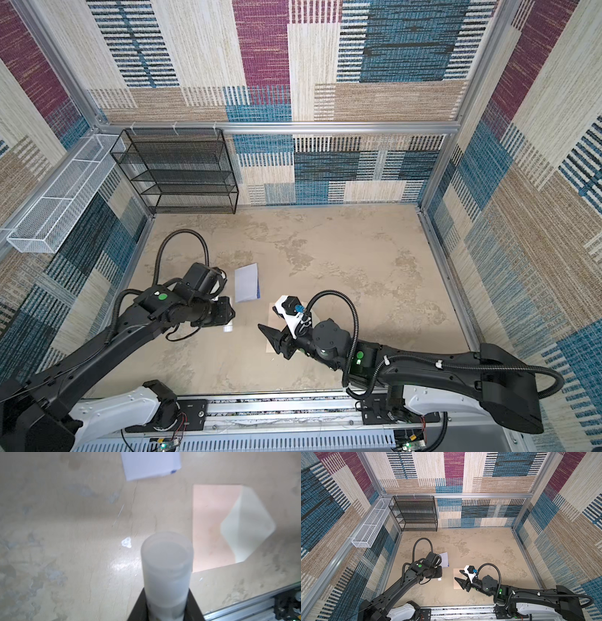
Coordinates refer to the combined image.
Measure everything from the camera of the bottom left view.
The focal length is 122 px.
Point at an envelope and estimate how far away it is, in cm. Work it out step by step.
Pixel: (210, 525)
Opposite edges: (234, 484), (234, 563)
Size in pixels = 563 - 484 = 79 px
Physical size: about 16.2 cm
Distance from the camera = focal length * physical size / size in pixels = 122 * 16.2 / 79 = 25.0 cm
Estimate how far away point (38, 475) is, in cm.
15.8
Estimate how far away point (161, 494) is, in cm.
20.8
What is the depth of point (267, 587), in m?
0.324
